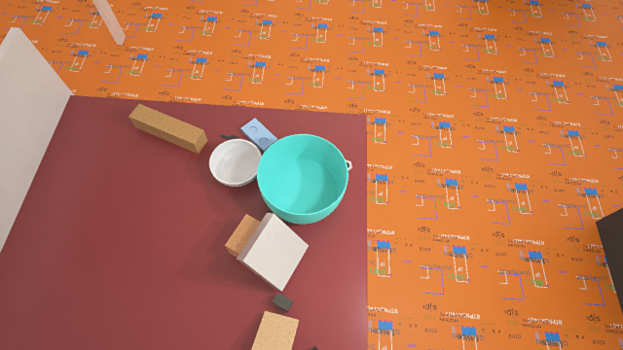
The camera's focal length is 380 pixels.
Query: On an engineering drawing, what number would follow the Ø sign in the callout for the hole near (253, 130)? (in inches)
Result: 1.0
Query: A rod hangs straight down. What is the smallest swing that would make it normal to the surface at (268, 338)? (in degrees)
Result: 26
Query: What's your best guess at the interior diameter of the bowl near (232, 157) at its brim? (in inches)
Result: 4.9
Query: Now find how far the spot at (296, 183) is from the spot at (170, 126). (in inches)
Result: 14.3
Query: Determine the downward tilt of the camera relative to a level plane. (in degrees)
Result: 63
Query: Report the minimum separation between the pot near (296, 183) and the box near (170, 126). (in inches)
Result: 7.6
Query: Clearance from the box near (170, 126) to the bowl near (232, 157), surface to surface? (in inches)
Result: 2.1
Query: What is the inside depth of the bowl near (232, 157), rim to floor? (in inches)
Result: 1.5
